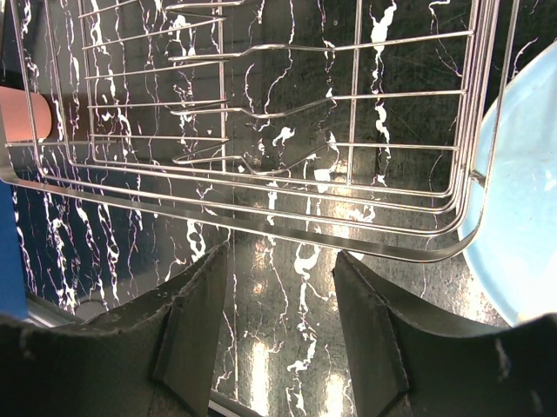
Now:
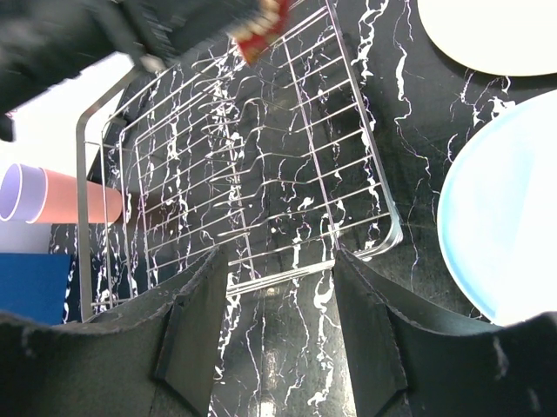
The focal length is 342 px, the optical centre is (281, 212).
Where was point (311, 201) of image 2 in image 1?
[291, 133]
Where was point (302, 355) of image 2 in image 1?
[280, 322]
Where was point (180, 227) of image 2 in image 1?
[125, 152]
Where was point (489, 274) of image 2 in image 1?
[539, 270]
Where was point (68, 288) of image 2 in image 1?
[16, 211]
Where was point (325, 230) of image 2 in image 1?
[309, 177]
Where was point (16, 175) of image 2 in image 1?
out of view
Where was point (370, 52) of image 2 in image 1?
out of view
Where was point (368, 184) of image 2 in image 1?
[376, 116]
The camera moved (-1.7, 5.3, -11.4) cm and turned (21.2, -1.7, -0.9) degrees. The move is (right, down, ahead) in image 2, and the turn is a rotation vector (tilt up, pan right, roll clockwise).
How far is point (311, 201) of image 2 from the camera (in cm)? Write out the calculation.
In image 1: (291, 133)
Lens distortion: small
Corrected for the turn = (291, 133) rotated by (-21.2, 1.7, 0.9) degrees = (301, 261)
Parallax in y = 261 - 201 = 60 px
Pixels from centre = 261 - 212 = 49 px
Depth = (focal length * move down - pixels from centre * move ahead) / parallax = (342 * 5.3 - 49 * (-11.4)) / 60 = (1812.6 - (-558.6)) / 60 = 2371.2 / 60 = 39.5 cm
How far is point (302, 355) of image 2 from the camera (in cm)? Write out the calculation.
In image 1: (280, 322)
Lens distortion: small
Corrected for the turn = (280, 322) rotated by (-21.2, 1.7, 0.9) degrees = (288, 489)
Parallax in y = 489 - 355 = 134 px
Pixels from centre = 489 - 212 = 277 px
Depth = (focal length * move down - pixels from centre * move ahead) / parallax = (342 * 5.3 - 277 * (-11.4)) / 134 = (1812.6 - (-3157.8)) / 134 = 4970.4 / 134 = 37.1 cm
